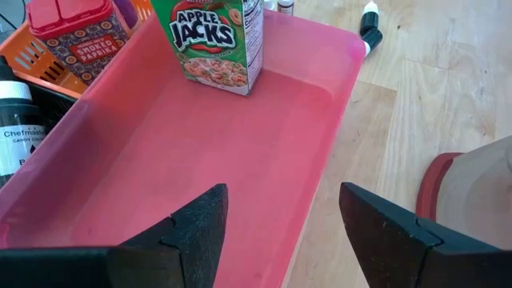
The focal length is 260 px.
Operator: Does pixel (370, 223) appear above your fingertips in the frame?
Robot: No.
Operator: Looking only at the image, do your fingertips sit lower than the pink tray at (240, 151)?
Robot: Yes.
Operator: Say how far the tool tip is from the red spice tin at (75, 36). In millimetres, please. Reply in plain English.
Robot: Measured from the fingertips, the red spice tin at (75, 36) is 223 millimetres away.
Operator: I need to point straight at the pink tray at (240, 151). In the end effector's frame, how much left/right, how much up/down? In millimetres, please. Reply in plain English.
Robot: The alignment correction needed for the pink tray at (240, 151) in the tool frame is 27 millimetres left and 32 millimetres down.
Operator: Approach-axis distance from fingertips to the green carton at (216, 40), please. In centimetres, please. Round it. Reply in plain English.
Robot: Projected onto the approach axis, the distance from the fingertips to the green carton at (216, 40) comes to 13 centimetres.
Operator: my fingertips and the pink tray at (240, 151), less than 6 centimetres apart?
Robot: no
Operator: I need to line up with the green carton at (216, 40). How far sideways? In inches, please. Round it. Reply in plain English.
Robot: I need to move sideways to line up with the green carton at (216, 40), and the move is 2 inches left.
